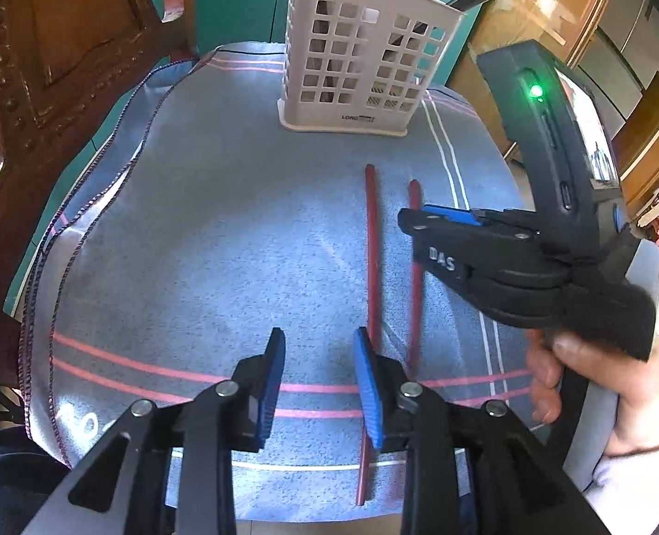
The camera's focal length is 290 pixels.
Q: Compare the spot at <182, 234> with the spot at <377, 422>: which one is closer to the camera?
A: the spot at <377, 422>
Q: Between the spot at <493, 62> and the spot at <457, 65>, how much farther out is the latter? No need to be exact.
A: 932 millimetres
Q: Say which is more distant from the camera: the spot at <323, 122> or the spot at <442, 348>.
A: the spot at <323, 122>
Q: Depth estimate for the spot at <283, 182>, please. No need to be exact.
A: 205 millimetres
